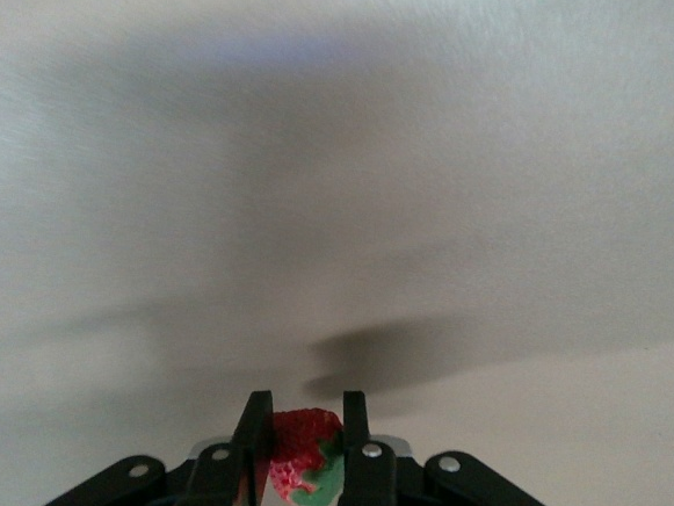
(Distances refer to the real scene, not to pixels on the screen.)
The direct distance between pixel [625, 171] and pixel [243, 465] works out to 0.139 meters.
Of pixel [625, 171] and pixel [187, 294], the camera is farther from pixel [187, 294].
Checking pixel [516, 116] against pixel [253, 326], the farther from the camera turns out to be pixel [253, 326].
